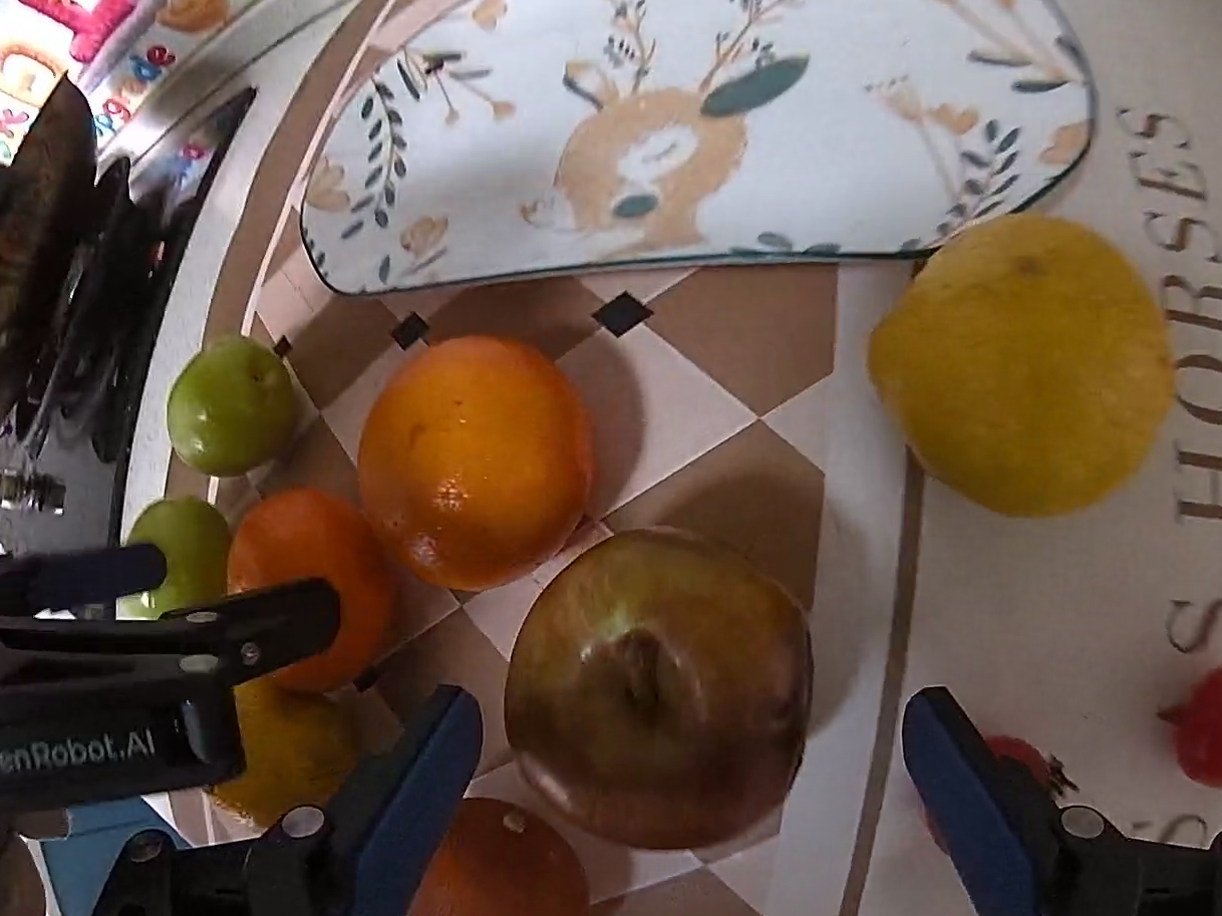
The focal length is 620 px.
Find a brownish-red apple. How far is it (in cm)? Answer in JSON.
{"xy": [660, 684], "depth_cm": 10.3}
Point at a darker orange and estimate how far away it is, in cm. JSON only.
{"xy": [500, 895], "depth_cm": 12.1}
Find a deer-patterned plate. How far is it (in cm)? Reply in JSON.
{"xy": [695, 117], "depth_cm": 16.5}
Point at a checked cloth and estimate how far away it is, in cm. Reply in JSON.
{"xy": [725, 408], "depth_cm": 16.1}
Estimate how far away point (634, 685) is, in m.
0.10
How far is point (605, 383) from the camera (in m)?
0.17
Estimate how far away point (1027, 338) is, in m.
0.09
